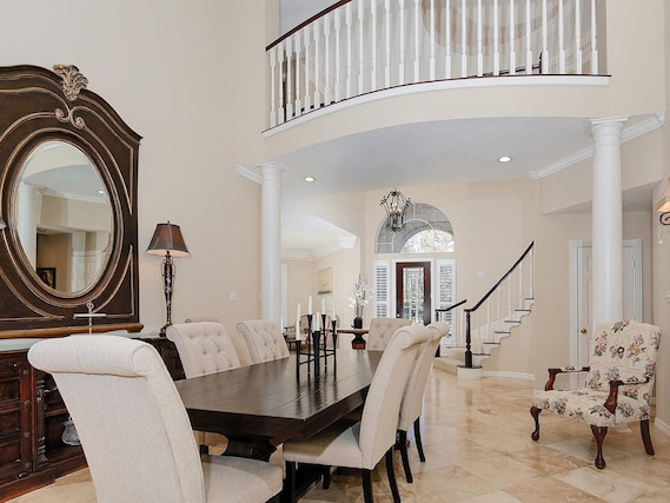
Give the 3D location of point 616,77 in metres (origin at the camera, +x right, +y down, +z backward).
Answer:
(2.42, -1.50, -4.26)

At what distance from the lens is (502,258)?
872 cm

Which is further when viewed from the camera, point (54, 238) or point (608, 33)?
point (608, 33)

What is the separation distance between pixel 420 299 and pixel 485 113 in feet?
20.9

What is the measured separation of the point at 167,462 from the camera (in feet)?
5.46

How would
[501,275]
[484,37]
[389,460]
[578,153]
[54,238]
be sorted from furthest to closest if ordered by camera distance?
[501,275] → [484,37] → [578,153] → [54,238] → [389,460]

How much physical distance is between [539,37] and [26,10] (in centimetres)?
583

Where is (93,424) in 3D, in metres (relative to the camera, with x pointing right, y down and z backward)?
(-0.82, 0.59, -1.75)

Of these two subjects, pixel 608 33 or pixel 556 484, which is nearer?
pixel 556 484

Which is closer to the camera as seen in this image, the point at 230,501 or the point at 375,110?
the point at 230,501

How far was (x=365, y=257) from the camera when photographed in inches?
416

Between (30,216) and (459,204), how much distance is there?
25.3 ft

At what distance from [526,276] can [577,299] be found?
198cm

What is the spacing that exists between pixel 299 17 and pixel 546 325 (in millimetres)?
5526

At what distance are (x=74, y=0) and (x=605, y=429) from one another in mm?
5072

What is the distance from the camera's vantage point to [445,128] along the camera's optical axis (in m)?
4.58

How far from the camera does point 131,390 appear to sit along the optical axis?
1606mm

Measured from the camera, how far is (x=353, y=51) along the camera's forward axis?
689 cm

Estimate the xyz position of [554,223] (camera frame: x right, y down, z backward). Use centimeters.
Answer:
(269, -35, -612)

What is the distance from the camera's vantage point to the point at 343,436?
262 centimetres

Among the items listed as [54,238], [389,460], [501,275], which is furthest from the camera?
[501,275]

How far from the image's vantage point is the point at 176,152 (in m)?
4.91

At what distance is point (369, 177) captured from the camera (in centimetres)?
615
